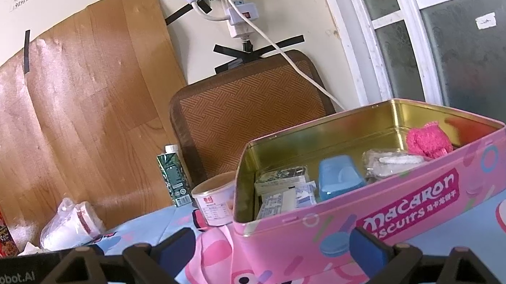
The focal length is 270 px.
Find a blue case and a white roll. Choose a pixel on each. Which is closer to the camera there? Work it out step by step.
Blue case: at (338, 177), depth ≈ 29.1 cm
White roll: at (71, 227), depth ≈ 46.4 cm
Compare the depths: 29.1 < 46.4
Closer: blue case
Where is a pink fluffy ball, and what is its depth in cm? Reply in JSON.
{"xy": [427, 141], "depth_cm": 30.4}
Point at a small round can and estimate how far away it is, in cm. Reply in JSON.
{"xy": [215, 204], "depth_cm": 37.0}
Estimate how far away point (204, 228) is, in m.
0.39
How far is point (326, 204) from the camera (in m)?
0.20
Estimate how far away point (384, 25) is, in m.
0.53
